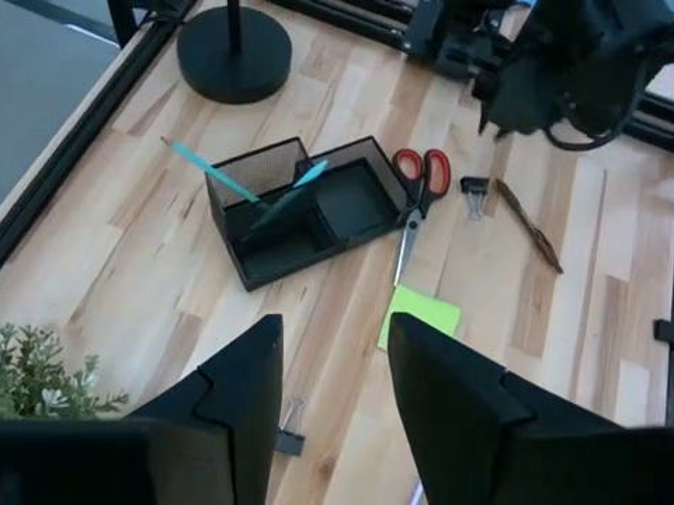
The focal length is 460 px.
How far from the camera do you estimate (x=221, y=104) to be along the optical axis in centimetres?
58.8

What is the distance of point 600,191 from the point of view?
640 mm

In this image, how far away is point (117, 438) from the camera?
0.108 feet

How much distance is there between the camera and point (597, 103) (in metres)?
0.402

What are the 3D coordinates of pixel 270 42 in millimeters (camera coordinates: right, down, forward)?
(-91, -284, 610)

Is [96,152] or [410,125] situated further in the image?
[410,125]

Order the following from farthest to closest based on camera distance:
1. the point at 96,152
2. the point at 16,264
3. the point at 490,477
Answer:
the point at 96,152, the point at 16,264, the point at 490,477

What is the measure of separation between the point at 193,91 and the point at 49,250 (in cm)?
27.1

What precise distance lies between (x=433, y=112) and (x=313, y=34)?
211mm

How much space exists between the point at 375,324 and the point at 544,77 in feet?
0.954

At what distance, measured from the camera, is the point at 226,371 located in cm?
7.2

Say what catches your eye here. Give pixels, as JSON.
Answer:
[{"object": "teal pen", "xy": [312, 174]}]

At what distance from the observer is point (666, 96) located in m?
0.717

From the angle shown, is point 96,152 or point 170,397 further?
point 96,152

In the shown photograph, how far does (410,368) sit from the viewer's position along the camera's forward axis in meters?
0.091

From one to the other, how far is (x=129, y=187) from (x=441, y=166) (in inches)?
15.43

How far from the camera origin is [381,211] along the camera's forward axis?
0.554 m

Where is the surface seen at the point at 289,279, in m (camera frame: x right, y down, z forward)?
(-0.054, 0.031, 0.509)
